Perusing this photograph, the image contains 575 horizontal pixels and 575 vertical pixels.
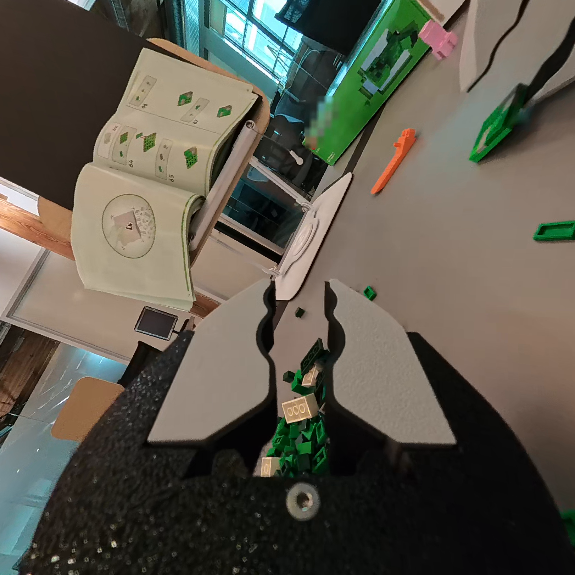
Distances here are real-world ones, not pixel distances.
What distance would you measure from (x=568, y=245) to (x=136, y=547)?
0.17 meters

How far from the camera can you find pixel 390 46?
41.6cm

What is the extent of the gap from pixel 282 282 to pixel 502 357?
0.40m

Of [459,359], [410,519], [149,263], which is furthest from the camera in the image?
[149,263]

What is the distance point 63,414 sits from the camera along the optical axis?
1.53 meters

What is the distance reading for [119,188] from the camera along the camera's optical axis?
1.318ft

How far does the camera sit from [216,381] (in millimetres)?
76

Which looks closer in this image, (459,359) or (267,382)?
(267,382)

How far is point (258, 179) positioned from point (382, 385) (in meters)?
4.25

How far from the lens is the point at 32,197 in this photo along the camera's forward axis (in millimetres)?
3245

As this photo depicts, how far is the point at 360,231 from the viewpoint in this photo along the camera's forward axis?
0.32m

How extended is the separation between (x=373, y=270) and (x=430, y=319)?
0.09m

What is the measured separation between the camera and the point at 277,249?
4.00 meters

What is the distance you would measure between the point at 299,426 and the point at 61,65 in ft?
1.98

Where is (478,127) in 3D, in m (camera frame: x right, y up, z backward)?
(0.145, 0.120, -0.217)

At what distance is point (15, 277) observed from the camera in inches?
125.46

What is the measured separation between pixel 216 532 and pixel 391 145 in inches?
16.33

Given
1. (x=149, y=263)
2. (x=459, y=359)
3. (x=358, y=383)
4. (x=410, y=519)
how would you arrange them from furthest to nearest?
(x=149, y=263) > (x=459, y=359) > (x=358, y=383) > (x=410, y=519)

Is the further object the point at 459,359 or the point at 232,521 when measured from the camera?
the point at 459,359

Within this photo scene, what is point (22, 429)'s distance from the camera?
10.740ft

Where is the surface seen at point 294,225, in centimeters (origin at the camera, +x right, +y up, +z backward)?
(11.6, 85.1, -404.6)

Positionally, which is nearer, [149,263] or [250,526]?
[250,526]

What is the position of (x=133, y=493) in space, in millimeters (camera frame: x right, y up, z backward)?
(-29, -39, -53)
